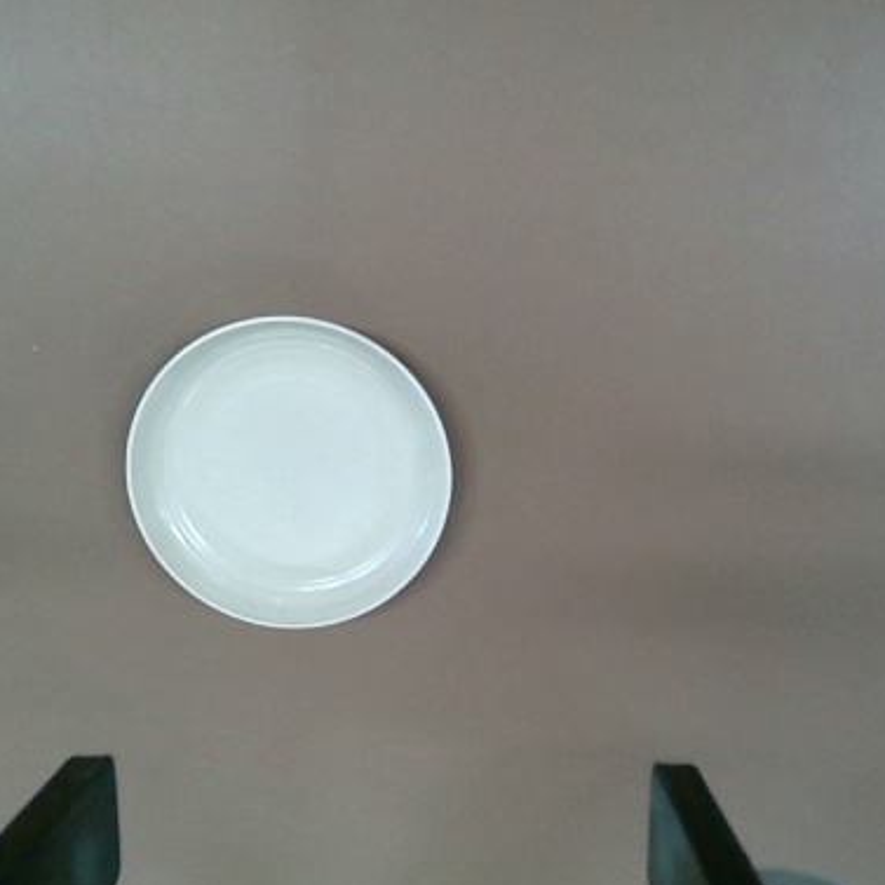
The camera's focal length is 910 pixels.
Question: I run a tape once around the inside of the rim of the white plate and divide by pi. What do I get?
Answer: approx. 18.7 cm

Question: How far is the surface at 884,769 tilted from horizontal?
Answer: approx. 0 degrees

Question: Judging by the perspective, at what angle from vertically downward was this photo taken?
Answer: approx. 14 degrees

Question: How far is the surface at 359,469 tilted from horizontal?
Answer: approx. 1 degree

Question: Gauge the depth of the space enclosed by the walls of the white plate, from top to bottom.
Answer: approx. 1.6 cm

